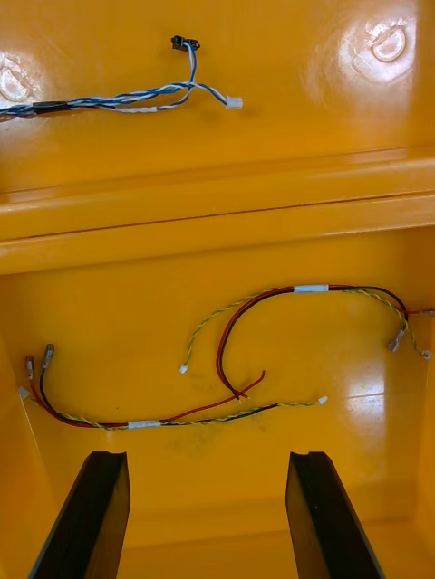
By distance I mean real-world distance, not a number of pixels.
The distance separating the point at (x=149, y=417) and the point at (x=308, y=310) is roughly 14 cm.
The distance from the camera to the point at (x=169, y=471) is 28 cm.
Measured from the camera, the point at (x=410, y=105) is 21 cm away.
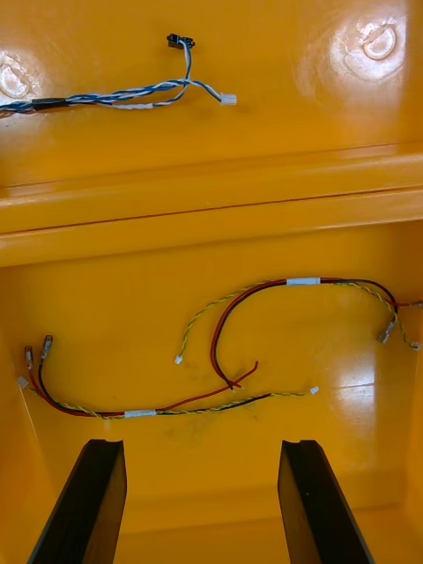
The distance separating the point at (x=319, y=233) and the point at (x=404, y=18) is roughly 13 cm.
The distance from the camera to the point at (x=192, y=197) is 16 cm.
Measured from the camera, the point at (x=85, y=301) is 23 cm away.
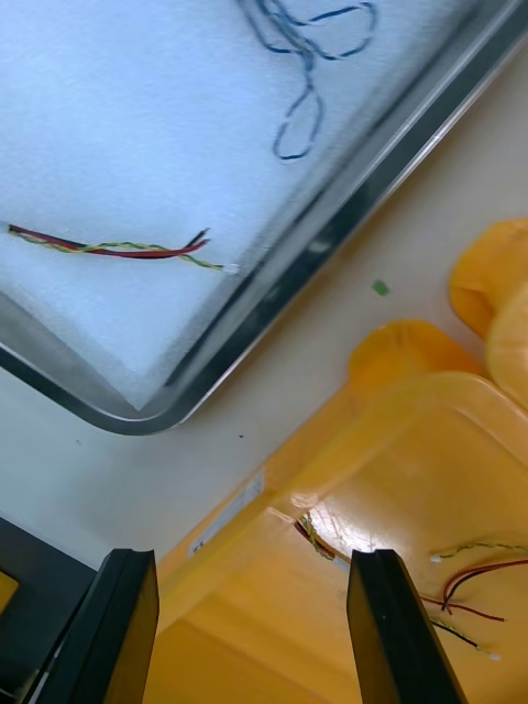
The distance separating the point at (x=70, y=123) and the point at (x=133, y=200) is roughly 4 cm.
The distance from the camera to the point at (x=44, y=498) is 28 cm.
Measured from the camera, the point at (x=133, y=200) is 19 cm away.
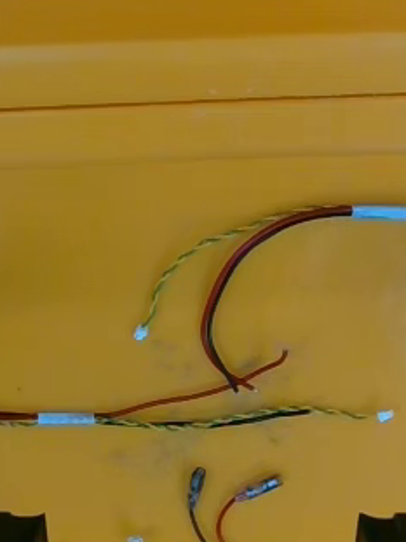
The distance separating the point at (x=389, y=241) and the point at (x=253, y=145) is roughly 10 cm.
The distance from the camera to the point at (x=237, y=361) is 28 cm.
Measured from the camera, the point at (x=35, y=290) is 26 cm away.
